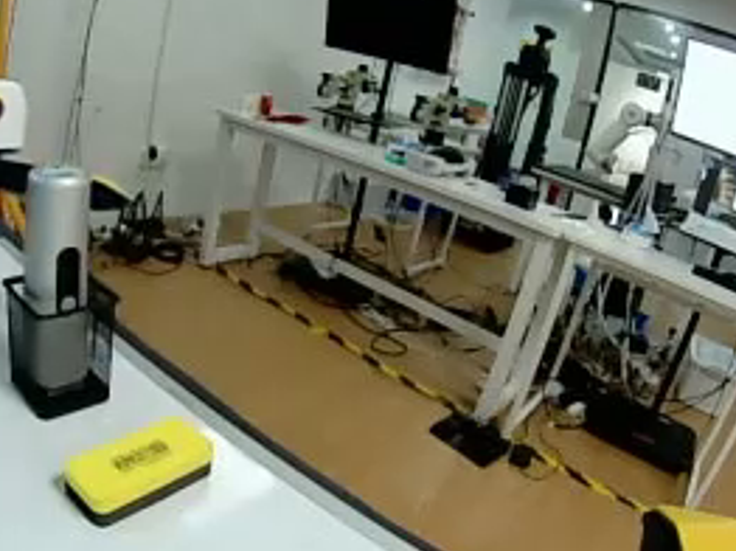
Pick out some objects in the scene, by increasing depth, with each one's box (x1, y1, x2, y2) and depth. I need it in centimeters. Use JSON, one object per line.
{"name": "yellow whiteboard eraser", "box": [65, 416, 213, 526], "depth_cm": 36.0}
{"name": "black mesh pen holder", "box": [3, 276, 118, 419], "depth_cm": 43.0}

